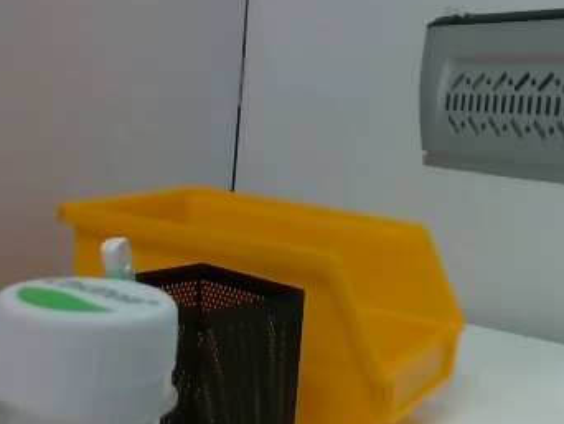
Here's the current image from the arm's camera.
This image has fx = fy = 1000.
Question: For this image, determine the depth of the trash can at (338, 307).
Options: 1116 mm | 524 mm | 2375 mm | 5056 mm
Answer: 524 mm

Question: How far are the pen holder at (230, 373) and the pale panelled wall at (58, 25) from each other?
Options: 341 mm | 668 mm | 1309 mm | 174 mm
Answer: 341 mm

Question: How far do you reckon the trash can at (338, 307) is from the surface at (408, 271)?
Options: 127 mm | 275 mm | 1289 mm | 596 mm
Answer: 127 mm

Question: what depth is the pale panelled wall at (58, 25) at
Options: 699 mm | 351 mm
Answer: 699 mm

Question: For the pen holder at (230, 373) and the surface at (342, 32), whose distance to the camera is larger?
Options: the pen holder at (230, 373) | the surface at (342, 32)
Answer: the surface at (342, 32)

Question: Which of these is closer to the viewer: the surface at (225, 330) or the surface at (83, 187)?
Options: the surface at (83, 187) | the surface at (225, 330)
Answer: the surface at (225, 330)

